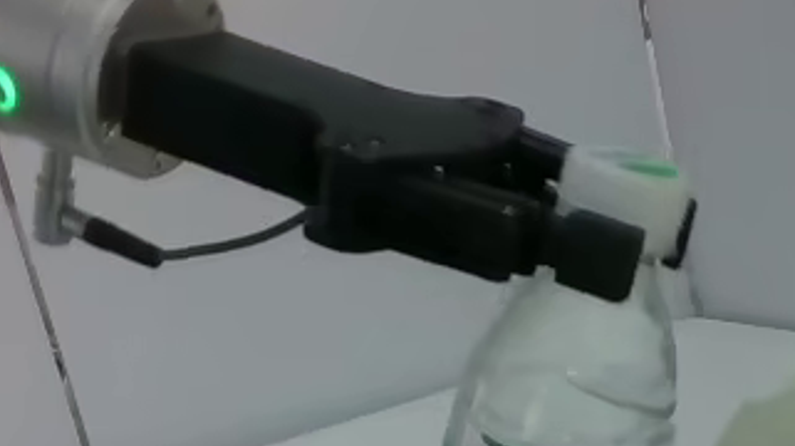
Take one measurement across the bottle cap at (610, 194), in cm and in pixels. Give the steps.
Real span: about 3.2 cm
Edges: (560, 180), (683, 215)
Apparent span = sqrt((683 - 560)^2 + (215 - 180)^2) = 128 px
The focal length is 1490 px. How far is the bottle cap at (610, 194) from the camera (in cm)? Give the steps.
Distance from the camera = focal length * real span / apparent span = 1490 * 3.2 / 128 = 37.2 cm
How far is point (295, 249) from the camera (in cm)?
89.6
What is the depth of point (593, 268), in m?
0.360
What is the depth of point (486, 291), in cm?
95.4
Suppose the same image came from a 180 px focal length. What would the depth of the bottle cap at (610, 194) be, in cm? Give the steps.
Distance from the camera = focal length * real span / apparent span = 180 * 3.2 / 128 = 4.5 cm
